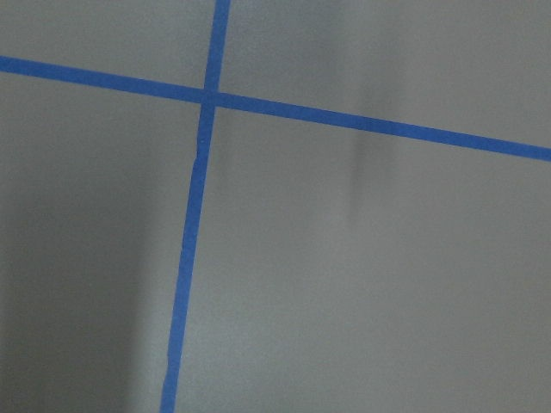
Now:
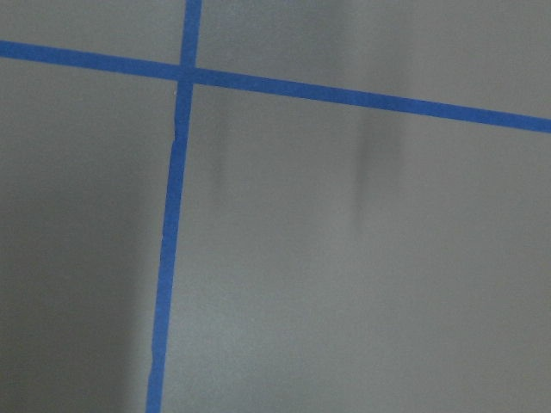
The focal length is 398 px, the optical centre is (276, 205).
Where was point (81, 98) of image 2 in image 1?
[111, 117]
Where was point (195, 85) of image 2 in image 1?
[217, 108]
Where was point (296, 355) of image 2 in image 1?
[304, 365]
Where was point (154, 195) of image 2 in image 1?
[175, 209]
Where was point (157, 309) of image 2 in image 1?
[174, 317]
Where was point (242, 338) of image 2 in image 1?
[253, 347]
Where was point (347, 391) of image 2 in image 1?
[351, 401]
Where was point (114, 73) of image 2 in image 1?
[142, 95]
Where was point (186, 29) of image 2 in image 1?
[210, 56]
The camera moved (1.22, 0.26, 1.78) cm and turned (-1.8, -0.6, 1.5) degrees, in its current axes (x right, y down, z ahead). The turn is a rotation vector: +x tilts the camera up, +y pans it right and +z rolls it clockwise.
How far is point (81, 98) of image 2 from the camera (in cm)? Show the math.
Match in image 1: (111, 117)
Lens distortion: small
Without the rotation = (111, 117) rotated by (1.8, 0.6, -1.5) degrees = (112, 109)
Disparity in x = 112 - 81 = 31 px
Pixels from centre = 112 - 276 = -164 px
Depth = (focal length * move right - pixels from centre * move ahead) / disparity = (398 * 1.22 - (-164) * 1.78) / 31 = (485.56 - (-291.92)) / 31 = 777.48 / 31 = 25.1 cm
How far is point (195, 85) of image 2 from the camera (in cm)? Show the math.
Match in image 1: (217, 108)
Lens distortion: small
Without the rotation = (217, 108) rotated by (1.8, 0.6, -1.5) degrees = (218, 96)
Disparity in x = 218 - 195 = 23 px
Pixels from centre = 218 - 276 = -58 px
Depth = (focal length * move right - pixels from centre * move ahead) / disparity = (398 * 1.22 - (-58) * 1.78) / 23 = (485.56 - (-103.24)) / 23 = 588.8 / 23 = 25.6 cm
